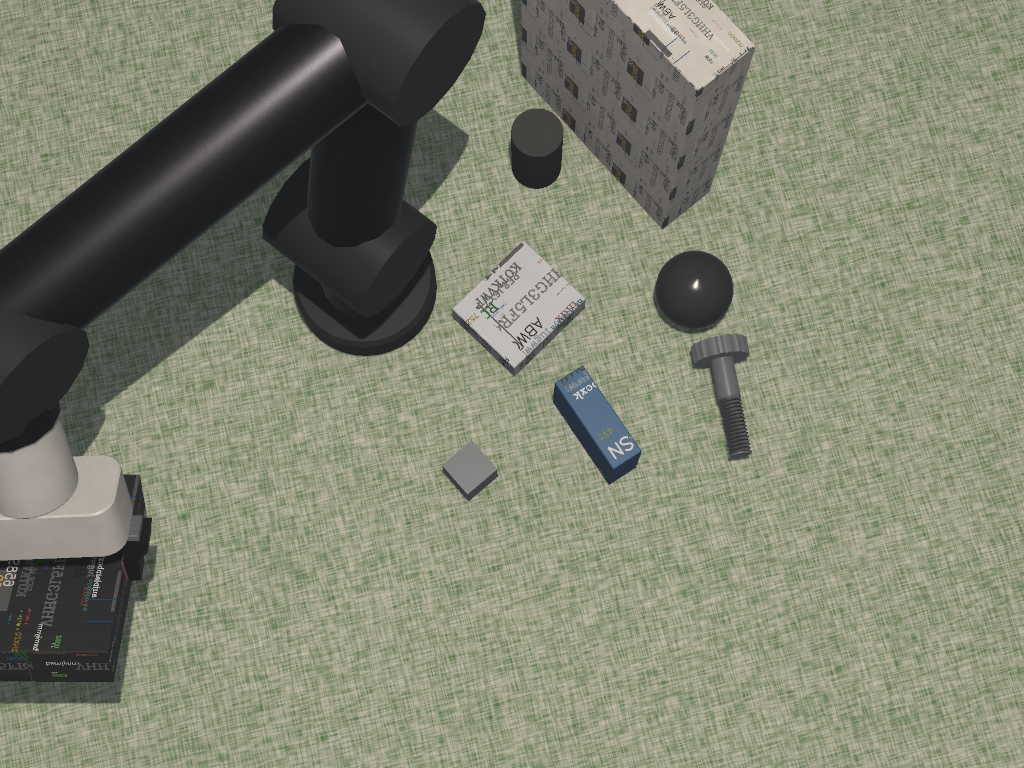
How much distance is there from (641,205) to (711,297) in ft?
0.425

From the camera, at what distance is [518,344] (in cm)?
133.2

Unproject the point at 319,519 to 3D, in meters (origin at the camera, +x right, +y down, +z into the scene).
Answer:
(-0.163, 0.115, 1.324)

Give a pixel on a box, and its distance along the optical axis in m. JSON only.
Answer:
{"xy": [519, 308], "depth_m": 1.340}

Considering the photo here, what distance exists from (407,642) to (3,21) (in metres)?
0.683

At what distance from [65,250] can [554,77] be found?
522 mm

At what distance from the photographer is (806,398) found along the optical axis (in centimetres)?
134.9

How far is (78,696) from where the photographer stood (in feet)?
4.227

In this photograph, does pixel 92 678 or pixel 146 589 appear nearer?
pixel 92 678

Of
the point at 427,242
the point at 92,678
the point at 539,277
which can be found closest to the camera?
the point at 92,678

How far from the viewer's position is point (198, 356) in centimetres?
136.1

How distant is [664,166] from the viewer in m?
1.274

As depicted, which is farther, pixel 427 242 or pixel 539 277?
pixel 539 277

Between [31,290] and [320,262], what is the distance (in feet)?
0.889

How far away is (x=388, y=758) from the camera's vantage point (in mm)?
1275

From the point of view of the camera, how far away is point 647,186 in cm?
134.2

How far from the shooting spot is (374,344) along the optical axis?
52.33 inches

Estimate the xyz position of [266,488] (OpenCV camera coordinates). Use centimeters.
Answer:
(-20.9, 8.9, 133.1)
